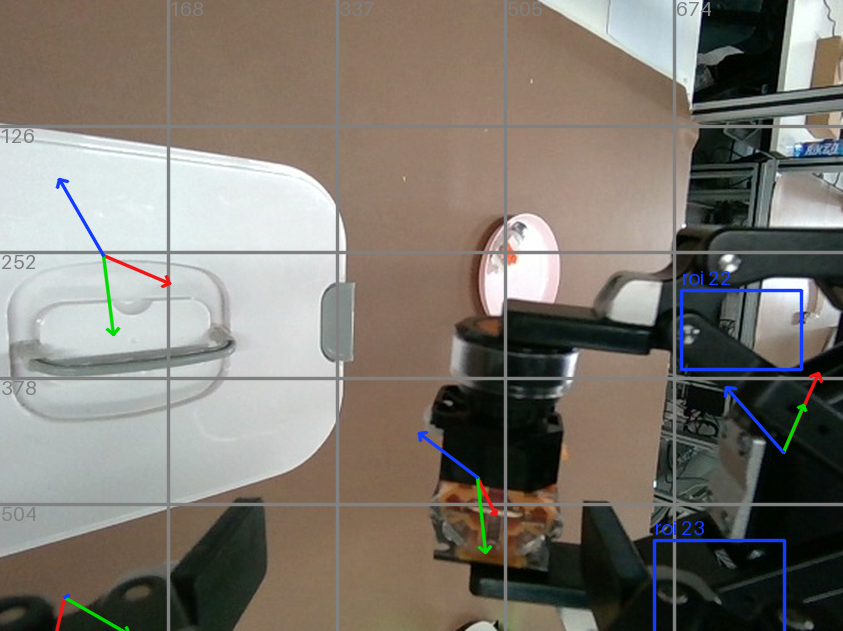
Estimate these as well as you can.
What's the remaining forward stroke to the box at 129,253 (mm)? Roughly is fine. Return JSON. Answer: {"estimate_mm": 187}
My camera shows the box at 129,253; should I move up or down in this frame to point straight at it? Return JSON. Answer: {"estimate": "up"}
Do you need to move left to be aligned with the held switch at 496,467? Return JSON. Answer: {"estimate": false}
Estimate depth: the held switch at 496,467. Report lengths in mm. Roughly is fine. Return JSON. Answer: {"estimate_mm": 142}
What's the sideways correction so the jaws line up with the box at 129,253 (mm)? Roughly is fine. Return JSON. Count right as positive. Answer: {"right_mm": -189}
